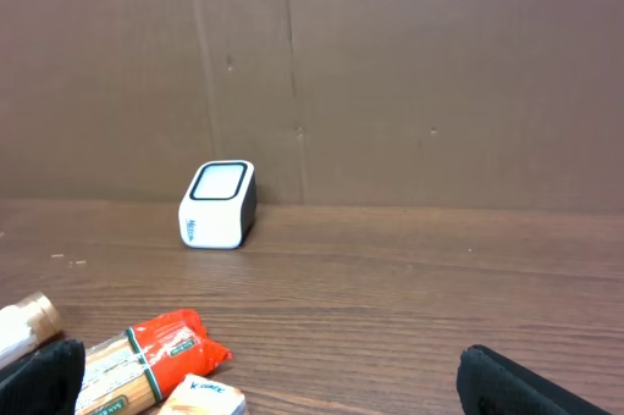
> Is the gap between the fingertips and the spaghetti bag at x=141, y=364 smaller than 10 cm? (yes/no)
no
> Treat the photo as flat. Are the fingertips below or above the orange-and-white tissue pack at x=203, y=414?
above
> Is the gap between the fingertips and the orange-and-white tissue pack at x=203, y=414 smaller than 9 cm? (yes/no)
no
